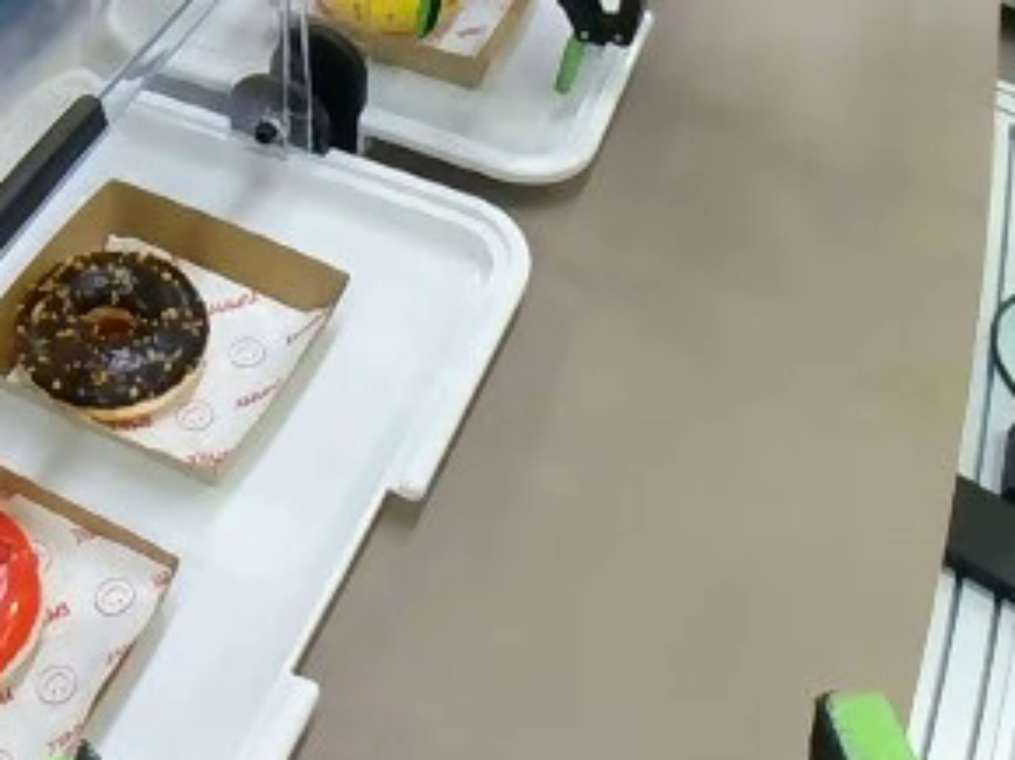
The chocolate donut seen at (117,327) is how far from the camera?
approximately 58.9 cm
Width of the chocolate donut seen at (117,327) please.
approximately 8.9 cm
